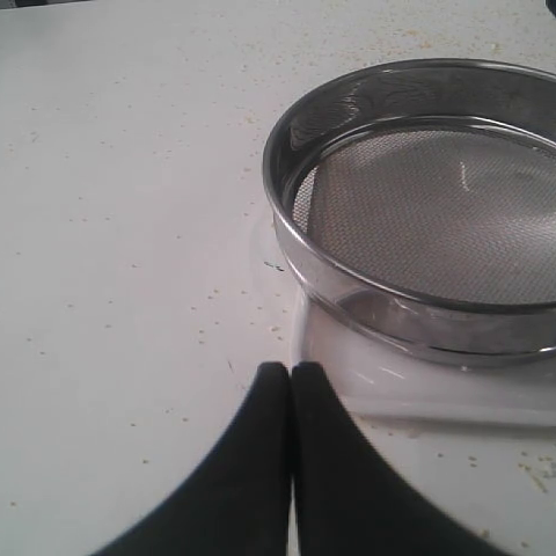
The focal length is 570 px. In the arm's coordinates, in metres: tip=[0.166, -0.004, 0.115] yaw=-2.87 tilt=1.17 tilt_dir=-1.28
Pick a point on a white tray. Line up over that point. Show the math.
White tray: pixel (492, 393)
Spot straight below the gripper: below the image
Offset right in the image ≈ 0.086 m
Offset up in the image ≈ 0.078 m
Image right, in the arm's axes = (cos(yaw), sin(yaw)) = (cos(-2.87), sin(-2.87)) = (-0.963, -0.268)
Image up, in the arm's axes = (-sin(yaw), cos(yaw)) = (0.268, -0.963)
Move = offset right × image right + offset up × image up = 0.086 × (-0.963, -0.268) + 0.078 × (0.268, -0.963) = (-0.062, -0.098) m
Target = tip + move = (0.166, -0.004) + (-0.062, -0.098) = (0.104, -0.102) m
Length of the move = √((-0.062)² + (-0.098)²) = 0.116 m
Already lined up (within 0.02 m)? 0.116 ≥ 0.02, so no
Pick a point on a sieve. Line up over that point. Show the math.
Sieve: pixel (300, 242)
Spot straight below the gripper: below the image
Offset right in the image ≈ 0.003 m
Offset up in the image ≈ 0.128 m
Image right, in the arm's axes = (cos(yaw), sin(yaw)) = (cos(-2.87), sin(-2.87)) = (-0.963, -0.268)
Image up, in the arm's axes = (-sin(yaw), cos(yaw)) = (0.268, -0.963)
Move = offset right × image right + offset up × image up = 0.003 × (-0.963, -0.268) + 0.128 × (0.268, -0.963) = (0.031, -0.124) m
Target = tip + move = (0.166, -0.004) + (0.031, -0.124) = (0.197, -0.128) m
Length of the move = √(0.031² + (-0.124)²) = 0.128 m
Already lined up (within 0.02 m)? 0.128 ≥ 0.02, so no
